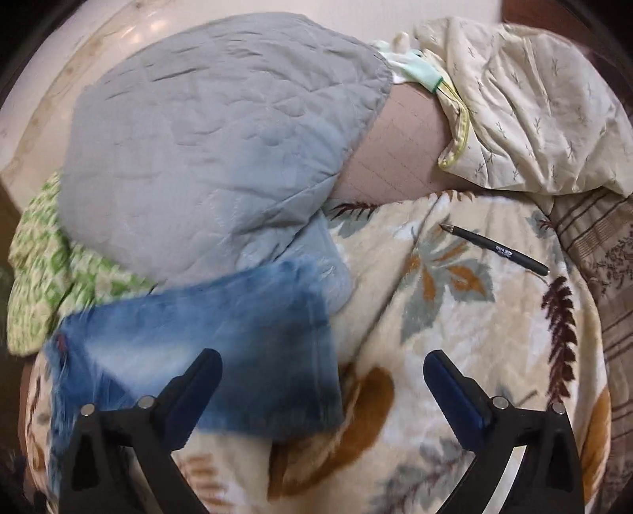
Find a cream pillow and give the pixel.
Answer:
(534, 107)

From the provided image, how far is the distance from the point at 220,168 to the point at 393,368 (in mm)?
233

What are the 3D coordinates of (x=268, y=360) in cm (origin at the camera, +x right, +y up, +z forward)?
(-4.5, -7.1, 19.9)

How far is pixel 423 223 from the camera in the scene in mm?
283

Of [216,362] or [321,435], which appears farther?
[321,435]

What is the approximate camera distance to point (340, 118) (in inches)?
8.52

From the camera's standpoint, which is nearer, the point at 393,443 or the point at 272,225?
the point at 393,443

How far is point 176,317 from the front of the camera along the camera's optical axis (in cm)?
23.2

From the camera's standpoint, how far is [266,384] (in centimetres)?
18.7

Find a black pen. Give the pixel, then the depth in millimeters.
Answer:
(499, 249), 233 millimeters

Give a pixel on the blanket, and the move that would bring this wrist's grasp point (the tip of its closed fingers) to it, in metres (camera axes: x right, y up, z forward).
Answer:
(455, 316), offset (0.131, 0.000, 0.081)

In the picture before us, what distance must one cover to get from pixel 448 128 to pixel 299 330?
1.032ft

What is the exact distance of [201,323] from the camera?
0.759ft

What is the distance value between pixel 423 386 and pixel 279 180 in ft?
0.733

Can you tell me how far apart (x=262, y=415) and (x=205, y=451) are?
0.298 ft

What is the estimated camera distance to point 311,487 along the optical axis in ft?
0.481

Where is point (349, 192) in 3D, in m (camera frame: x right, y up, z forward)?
(0.039, 0.117, 0.312)

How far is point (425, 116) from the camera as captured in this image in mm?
245

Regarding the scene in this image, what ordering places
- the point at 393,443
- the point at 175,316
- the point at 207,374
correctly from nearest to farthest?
the point at 207,374 → the point at 393,443 → the point at 175,316

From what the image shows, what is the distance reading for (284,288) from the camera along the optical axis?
0.700ft
